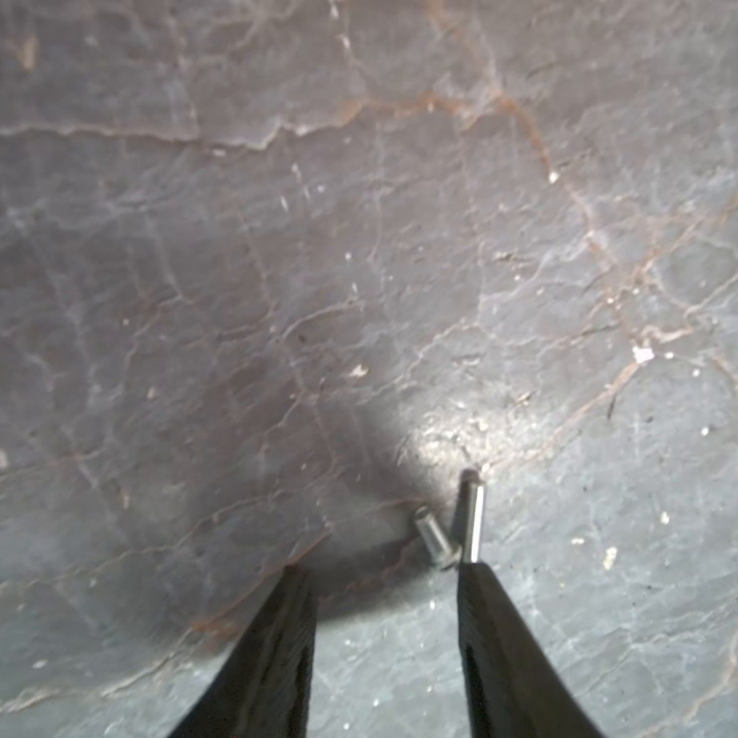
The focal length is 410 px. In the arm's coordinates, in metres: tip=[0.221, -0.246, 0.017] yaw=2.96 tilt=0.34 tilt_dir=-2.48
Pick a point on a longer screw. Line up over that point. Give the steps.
Longer screw: at (472, 520)
Where the gripper would land: (373, 573)
Error right in the picture ~ 0.025 m
Error up in the picture ~ 0.011 m
Picture right, in the arm's axes = (cos(yaw), sin(yaw)) = (cos(2.96), sin(2.96)) = (-0.984, 0.181)
Picture up, in the arm's axes = (-sin(yaw), cos(yaw)) = (-0.181, -0.984)
Move = error right * picture right + error up * picture up = 0.025 * (-0.984, 0.181) + 0.011 * (-0.181, -0.984) = (-0.027, -0.006) m
Goal = tip + move = (0.221, -0.246) + (-0.027, -0.006) = (0.194, -0.252) m
Distance to move = sqrt((-0.027)**2 + (-0.006)**2) = 0.028 m
Lined up before the move (within 0.02 m)? 0.028 >= 0.02, so no
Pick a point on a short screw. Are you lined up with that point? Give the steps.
Short screw: at (432, 537)
Where the gripper would land: (373, 573)
Error right in the picture ~ 0.015 m
Error up in the picture ~ 0.007 m
Picture right, in the arm's axes = (cos(yaw), sin(yaw)) = (cos(2.96), sin(2.96)) = (-0.984, 0.181)
Picture up, in the arm's axes = (-sin(yaw), cos(yaw)) = (-0.181, -0.984)
Move = error right * picture right + error up * picture up = 0.015 * (-0.984, 0.181) + 0.007 * (-0.181, -0.984) = (-0.016, -0.004) m
Goal = tip + move = (0.221, -0.246) + (-0.016, -0.004) = (0.205, -0.250) m
Distance to move = sqrt((-0.016)**2 + (-0.004)**2) = 0.016 m
Lined up (within 0.02 m)? 0.016 < 0.02, so yes
